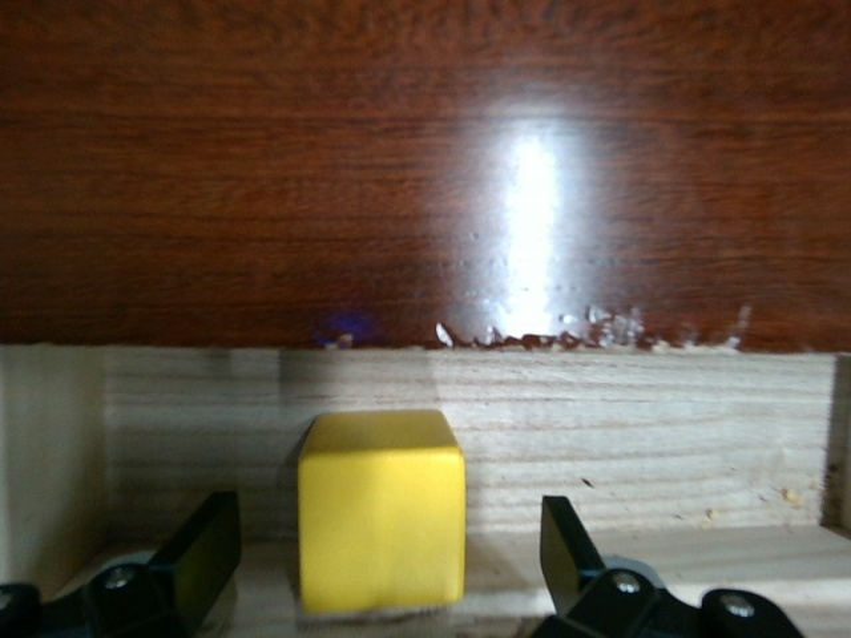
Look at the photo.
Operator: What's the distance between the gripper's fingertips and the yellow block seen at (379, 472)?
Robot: I'd put it at 17 mm.
